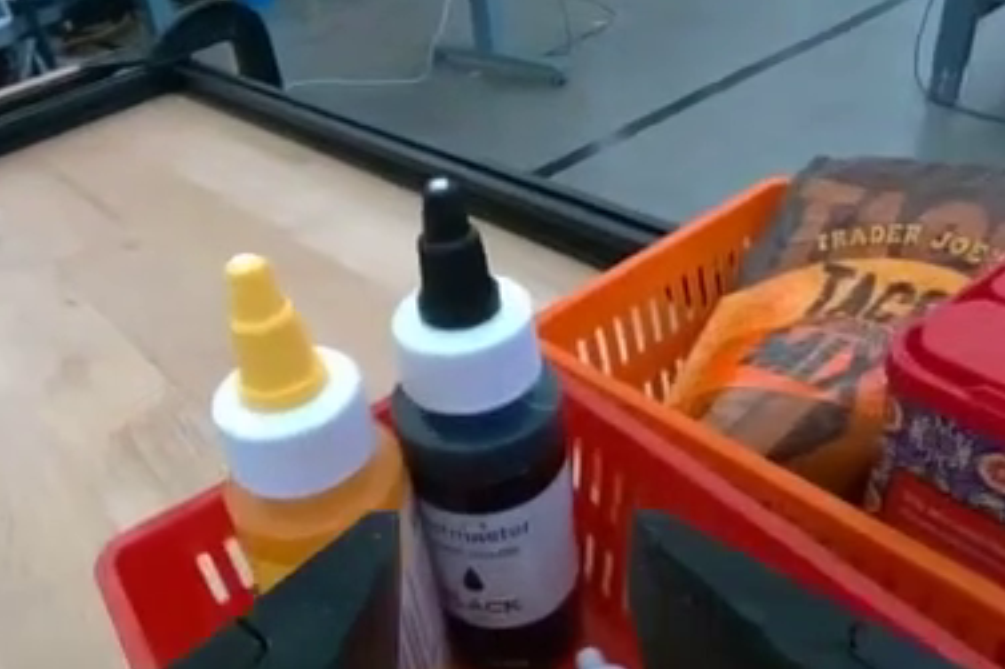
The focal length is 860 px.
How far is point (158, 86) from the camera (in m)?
0.64
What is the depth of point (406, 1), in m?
4.06
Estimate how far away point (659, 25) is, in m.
3.21
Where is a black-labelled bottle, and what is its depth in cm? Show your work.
Location: (481, 422)
Endpoints: (397, 435), (562, 418)
Size in the image = sqrt((562 - 397)^2 + (435 - 418)^2) = 166 px
Actual size ≈ 3.2 cm
Depth = focal length * actual size / size in the image = 860 * 3.2 / 166 = 16.6 cm
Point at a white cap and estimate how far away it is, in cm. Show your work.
Location: (467, 366)
Endpoints: (397, 360), (536, 338)
Size in the image = sqrt((536 - 397)^2 + (360 - 338)^2) = 141 px
Actual size ≈ 2.6 cm
Depth = focal length * actual size / size in the image = 860 * 2.6 / 141 = 15.9 cm
